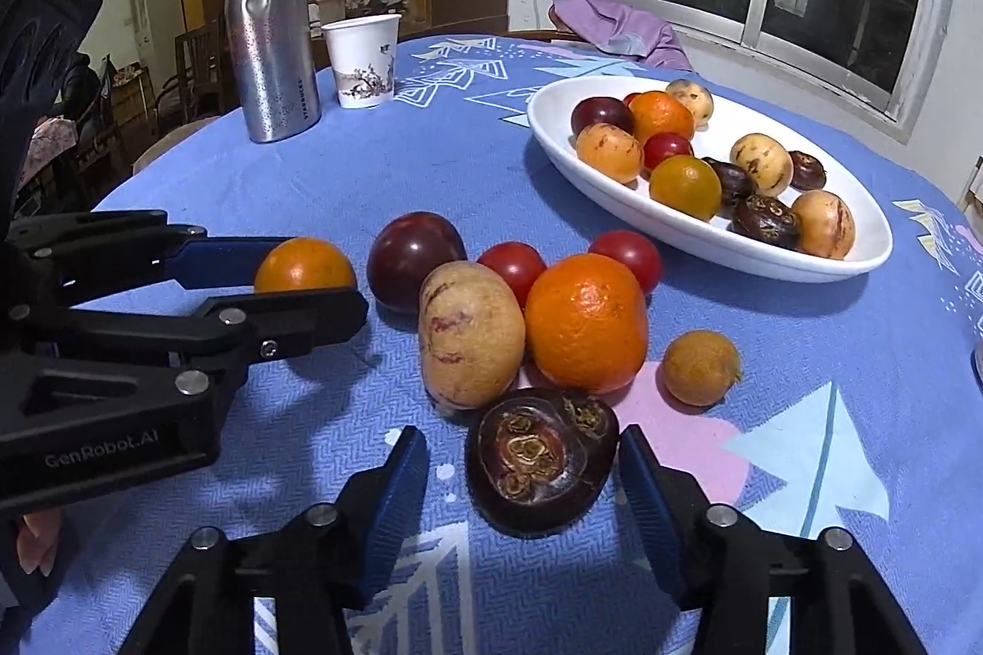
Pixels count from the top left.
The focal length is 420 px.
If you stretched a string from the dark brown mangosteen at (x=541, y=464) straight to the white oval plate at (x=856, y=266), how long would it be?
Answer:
170 millimetres
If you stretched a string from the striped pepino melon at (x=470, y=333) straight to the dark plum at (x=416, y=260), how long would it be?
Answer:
45 millimetres
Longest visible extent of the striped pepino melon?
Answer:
44 millimetres
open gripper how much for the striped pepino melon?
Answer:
31 millimetres
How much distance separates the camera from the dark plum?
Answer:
142 millimetres
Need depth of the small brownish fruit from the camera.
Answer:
132 millimetres
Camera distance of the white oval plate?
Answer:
150 millimetres
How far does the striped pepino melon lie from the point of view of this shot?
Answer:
112 millimetres
